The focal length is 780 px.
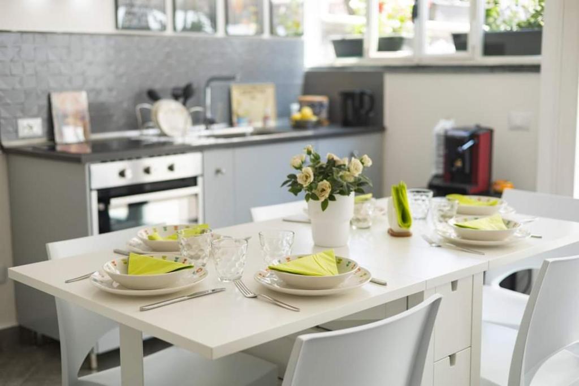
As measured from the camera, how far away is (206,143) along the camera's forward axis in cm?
396

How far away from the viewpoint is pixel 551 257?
2965 mm

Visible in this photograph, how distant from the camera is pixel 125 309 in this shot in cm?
177

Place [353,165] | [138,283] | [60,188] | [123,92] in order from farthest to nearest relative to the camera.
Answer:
[123,92] > [60,188] > [353,165] > [138,283]

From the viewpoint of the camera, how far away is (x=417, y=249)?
2375mm

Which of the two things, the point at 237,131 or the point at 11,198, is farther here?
the point at 237,131

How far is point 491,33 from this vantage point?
446 cm

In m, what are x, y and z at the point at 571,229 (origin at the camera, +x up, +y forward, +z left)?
(-0.13, 2.69, -0.98)

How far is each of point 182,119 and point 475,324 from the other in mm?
2601

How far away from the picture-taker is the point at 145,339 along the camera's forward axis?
12.6ft

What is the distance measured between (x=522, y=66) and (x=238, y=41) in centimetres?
175

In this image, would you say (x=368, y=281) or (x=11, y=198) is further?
(x=11, y=198)

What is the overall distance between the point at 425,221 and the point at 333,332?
1384 mm

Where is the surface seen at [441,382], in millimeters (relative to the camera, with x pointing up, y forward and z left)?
(-540, 2217, -433)

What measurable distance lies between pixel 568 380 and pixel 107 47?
2979 millimetres

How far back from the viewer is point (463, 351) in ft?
7.48

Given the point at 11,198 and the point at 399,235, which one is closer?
the point at 399,235

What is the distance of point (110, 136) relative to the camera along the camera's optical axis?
14.2ft

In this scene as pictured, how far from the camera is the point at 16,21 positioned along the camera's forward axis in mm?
3830

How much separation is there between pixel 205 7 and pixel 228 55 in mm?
338

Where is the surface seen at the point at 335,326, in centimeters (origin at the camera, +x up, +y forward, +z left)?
(-43, 249, -15)

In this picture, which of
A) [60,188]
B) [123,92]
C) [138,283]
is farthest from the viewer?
[123,92]

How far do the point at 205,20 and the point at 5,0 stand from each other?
1.29 metres
